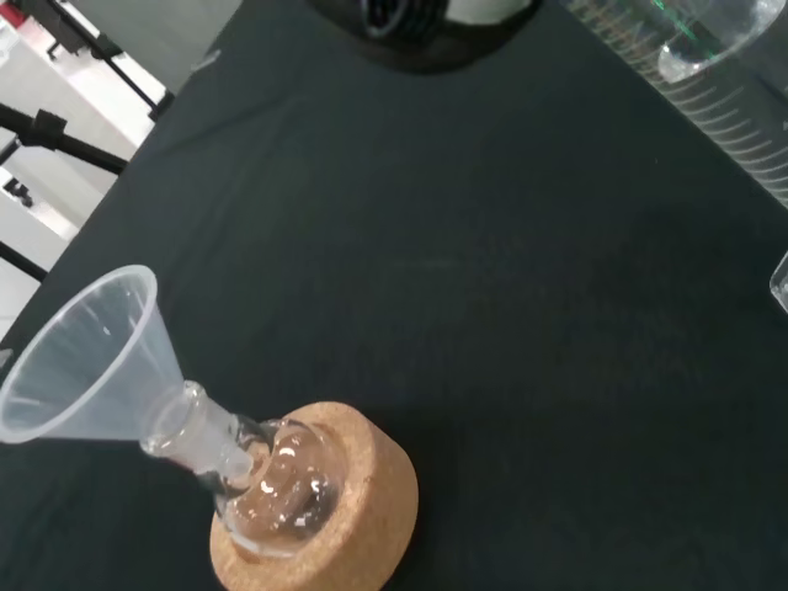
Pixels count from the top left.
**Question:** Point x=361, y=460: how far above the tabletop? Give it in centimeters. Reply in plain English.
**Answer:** Its height is 3.0cm.

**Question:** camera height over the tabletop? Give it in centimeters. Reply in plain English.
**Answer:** It's 21.5cm up.

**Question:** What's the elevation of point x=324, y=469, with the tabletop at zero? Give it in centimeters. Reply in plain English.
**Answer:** Its height is 3.5cm.

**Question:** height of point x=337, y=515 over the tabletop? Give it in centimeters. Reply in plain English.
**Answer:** It's 3.0cm up.

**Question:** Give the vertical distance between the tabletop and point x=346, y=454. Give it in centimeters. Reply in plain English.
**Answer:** It's 3.1cm up.

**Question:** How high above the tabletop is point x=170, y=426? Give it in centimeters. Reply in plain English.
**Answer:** It's 9.5cm up.

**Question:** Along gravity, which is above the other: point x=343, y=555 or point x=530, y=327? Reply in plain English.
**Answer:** Point x=343, y=555 is higher.

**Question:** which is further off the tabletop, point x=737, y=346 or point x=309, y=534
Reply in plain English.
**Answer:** Point x=309, y=534 is higher.

